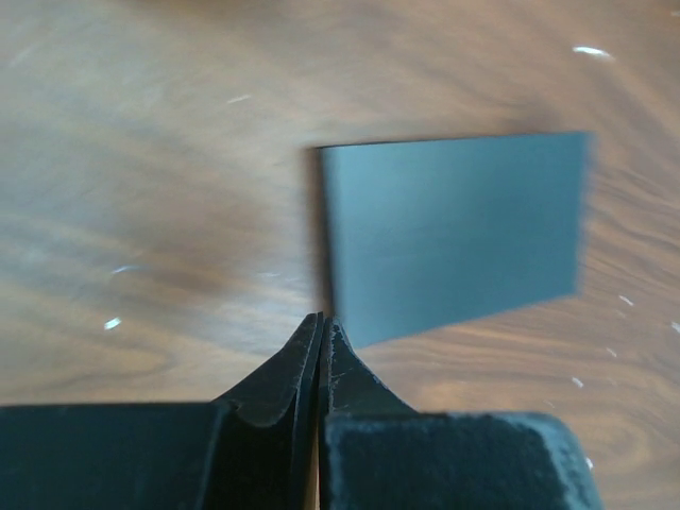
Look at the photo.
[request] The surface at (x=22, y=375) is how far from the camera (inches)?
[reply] Roughly 7 inches
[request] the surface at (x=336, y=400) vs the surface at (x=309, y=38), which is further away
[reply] The surface at (x=309, y=38)
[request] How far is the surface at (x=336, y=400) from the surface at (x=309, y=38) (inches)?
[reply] Roughly 7 inches
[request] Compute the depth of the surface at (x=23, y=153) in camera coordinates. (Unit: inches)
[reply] Roughly 6 inches
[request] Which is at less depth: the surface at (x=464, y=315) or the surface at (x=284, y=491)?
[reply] The surface at (x=284, y=491)
